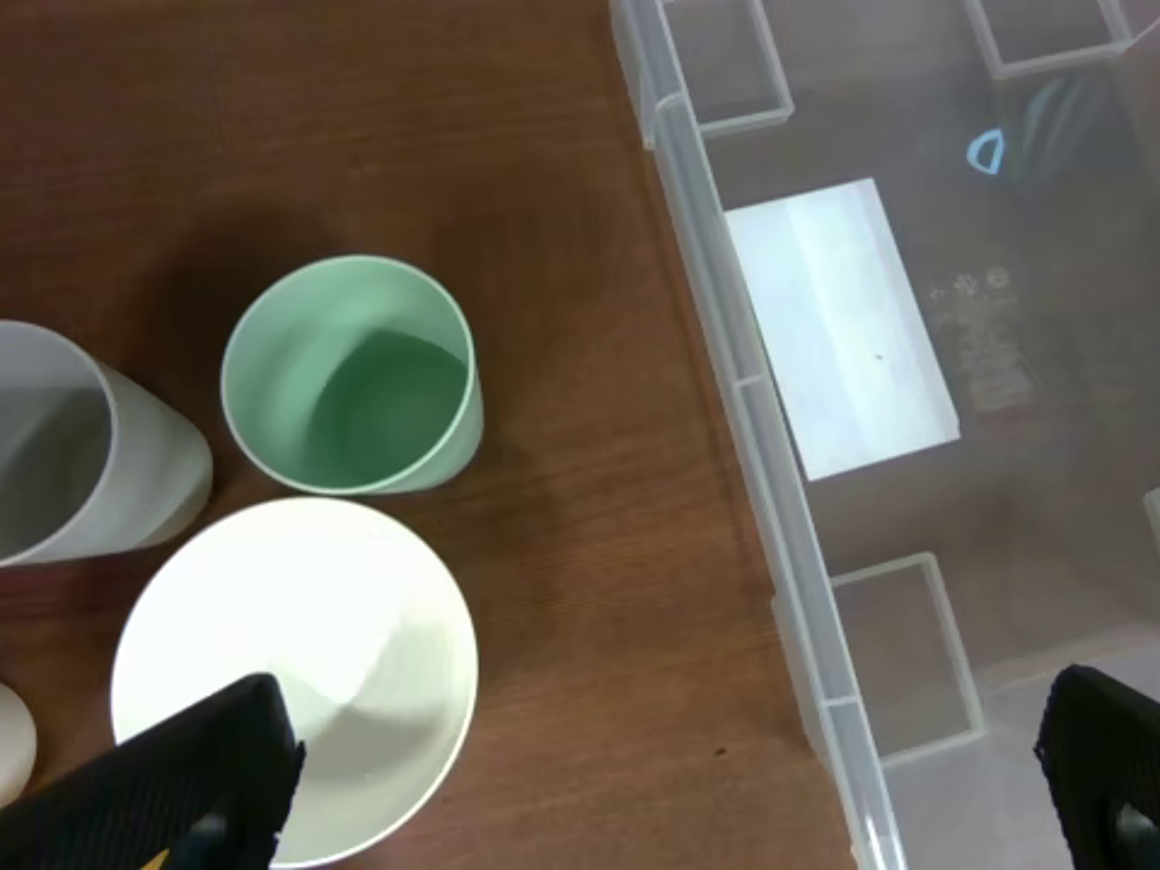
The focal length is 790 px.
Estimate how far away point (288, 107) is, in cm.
35.1
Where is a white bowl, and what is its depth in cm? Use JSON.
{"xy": [305, 593], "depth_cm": 30.5}
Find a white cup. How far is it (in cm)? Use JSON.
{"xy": [54, 462], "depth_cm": 30.2}
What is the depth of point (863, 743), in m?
0.183
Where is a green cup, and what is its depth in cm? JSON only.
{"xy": [349, 358], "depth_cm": 30.5}
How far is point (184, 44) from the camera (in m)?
0.353
